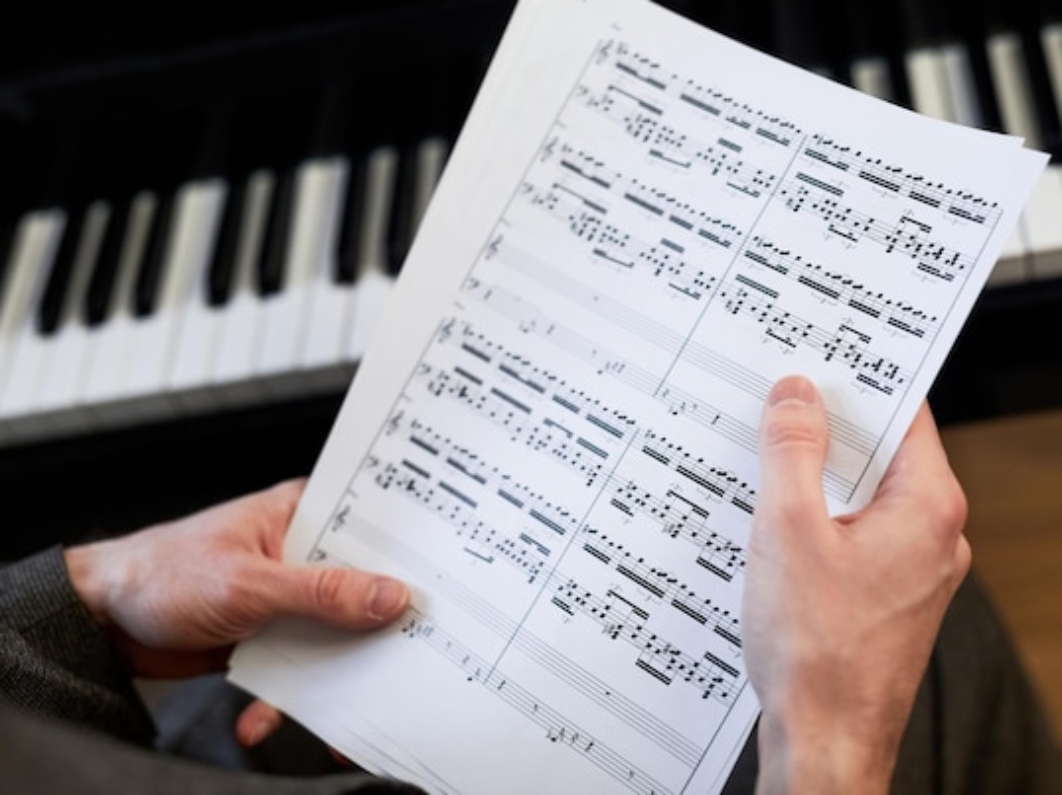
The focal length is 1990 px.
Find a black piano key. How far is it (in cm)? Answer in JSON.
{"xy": [279, 154], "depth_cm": 113.7}
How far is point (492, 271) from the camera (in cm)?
92.1
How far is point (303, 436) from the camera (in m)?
1.08
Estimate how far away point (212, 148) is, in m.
1.14
